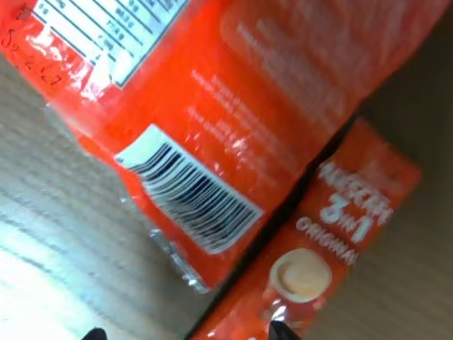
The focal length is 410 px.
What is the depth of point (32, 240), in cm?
13.3
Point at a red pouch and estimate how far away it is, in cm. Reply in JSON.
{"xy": [364, 181], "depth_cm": 12.7}
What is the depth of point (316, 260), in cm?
12.7
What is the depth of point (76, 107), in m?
0.090
